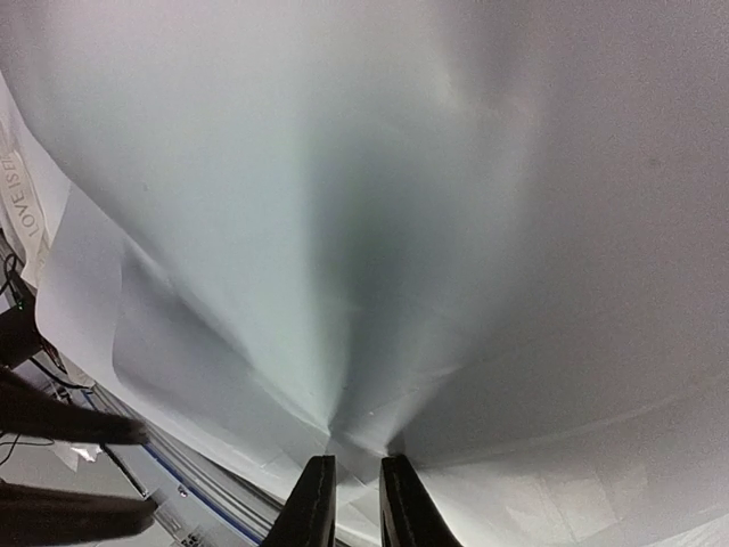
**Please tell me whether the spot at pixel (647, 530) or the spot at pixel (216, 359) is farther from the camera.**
That's the spot at pixel (216, 359).

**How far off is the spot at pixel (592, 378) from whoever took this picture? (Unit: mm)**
The camera is 63mm from the spot at pixel (592, 378).

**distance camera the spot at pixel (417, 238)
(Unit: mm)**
Approximately 69mm.

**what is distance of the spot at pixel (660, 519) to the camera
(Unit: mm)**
Estimated at 67mm.

